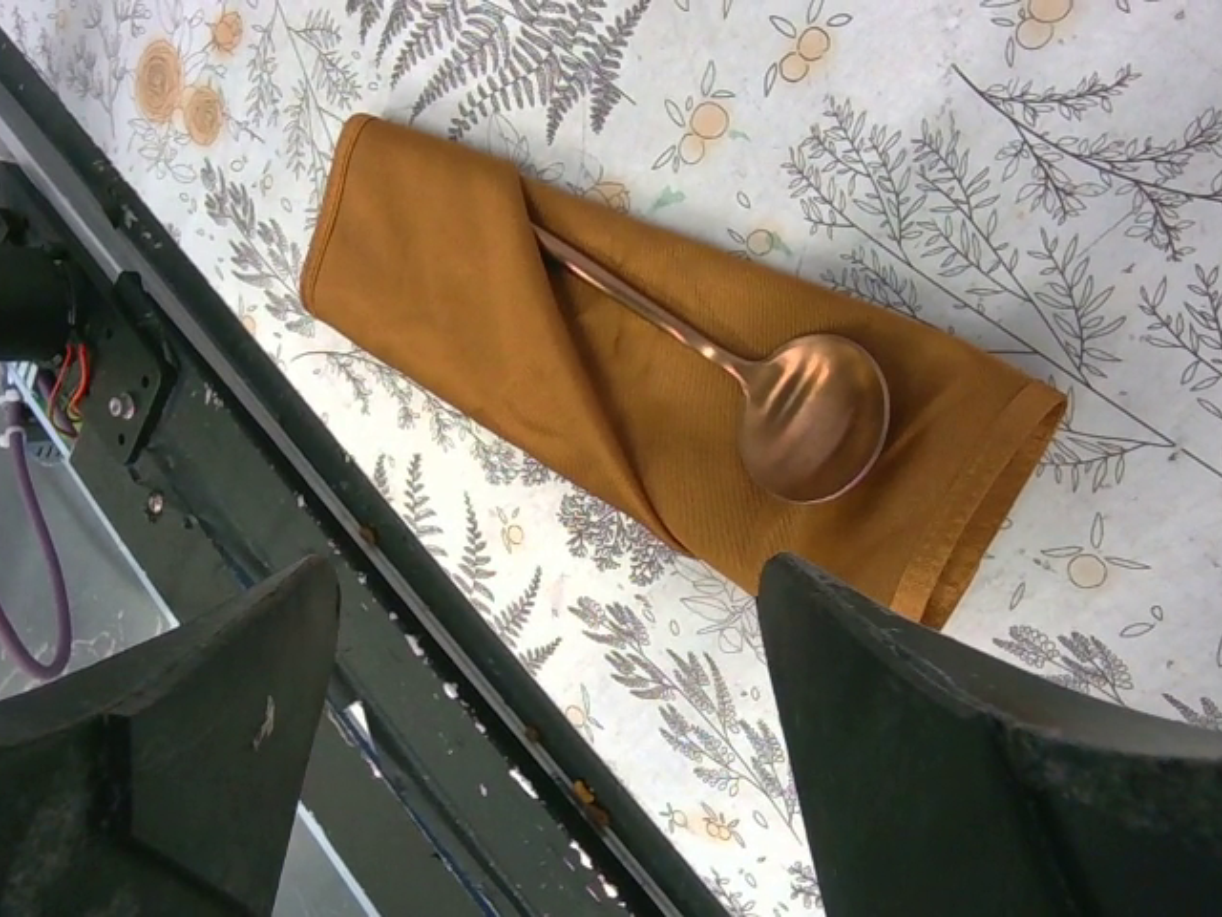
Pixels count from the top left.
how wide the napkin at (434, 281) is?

~8.8 cm

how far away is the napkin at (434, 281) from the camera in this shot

~30.3 cm

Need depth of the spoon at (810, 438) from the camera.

~23.4 cm

